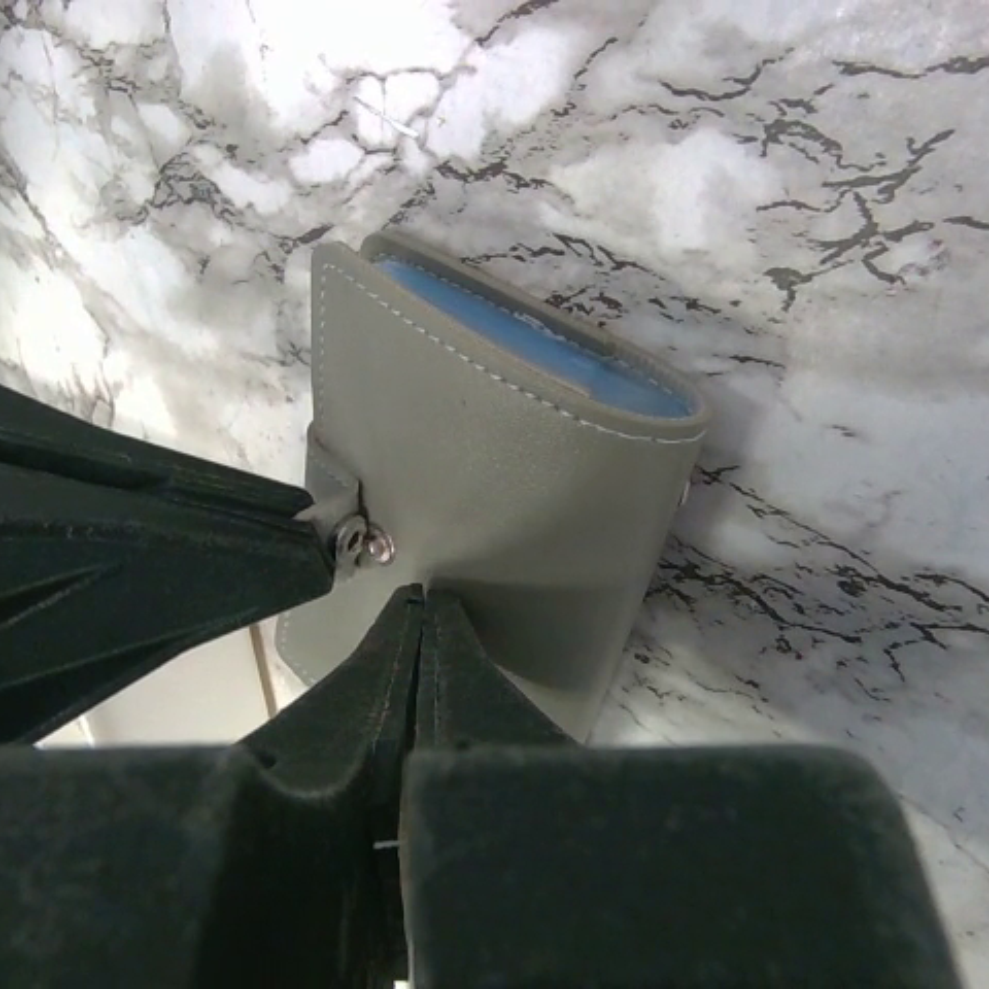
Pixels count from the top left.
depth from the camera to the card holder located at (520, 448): 120 mm
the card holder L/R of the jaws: right
